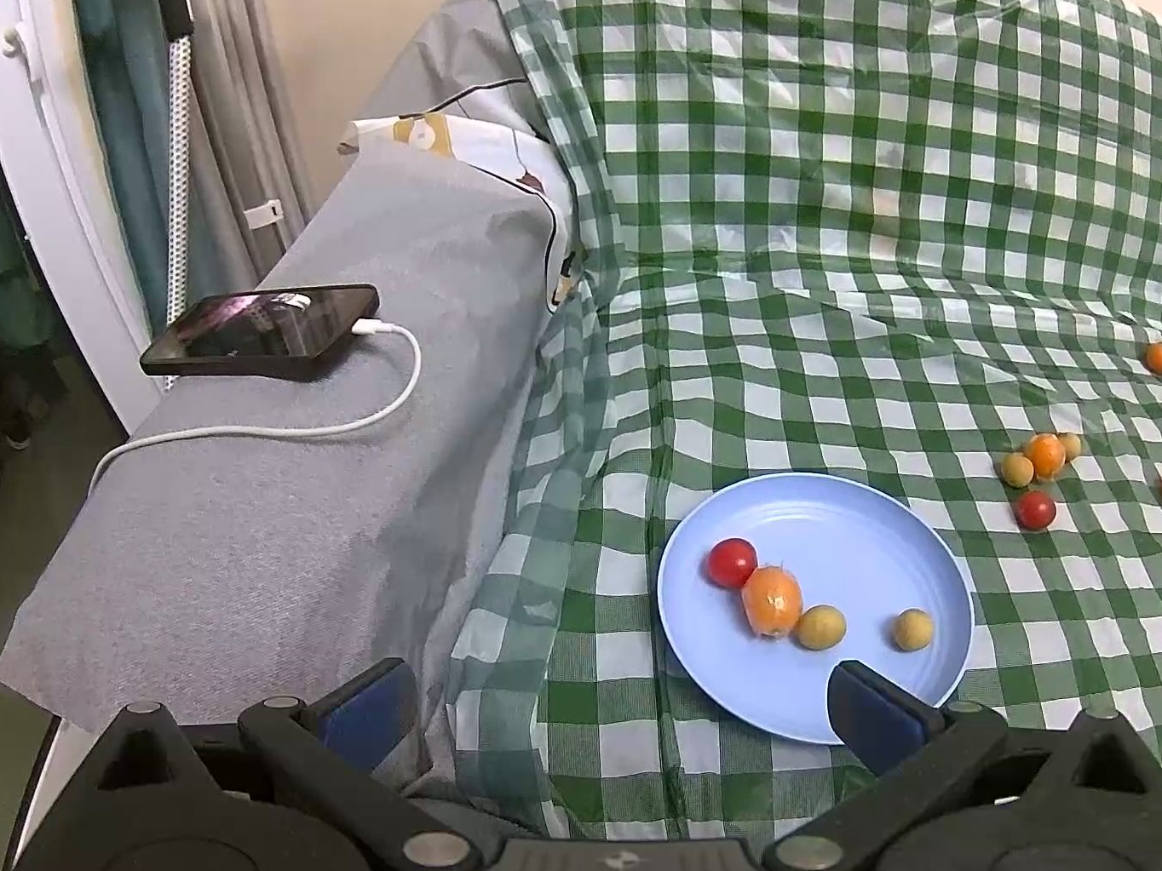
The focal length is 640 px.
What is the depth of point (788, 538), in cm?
41.1
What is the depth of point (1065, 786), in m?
0.06
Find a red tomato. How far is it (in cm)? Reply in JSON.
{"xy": [732, 562], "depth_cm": 37.7}
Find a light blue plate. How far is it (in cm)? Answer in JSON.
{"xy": [883, 532], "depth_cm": 40.5}
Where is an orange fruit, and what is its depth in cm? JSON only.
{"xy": [773, 602], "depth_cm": 35.1}
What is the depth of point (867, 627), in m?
0.36
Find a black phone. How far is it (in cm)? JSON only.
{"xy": [261, 332], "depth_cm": 30.4}
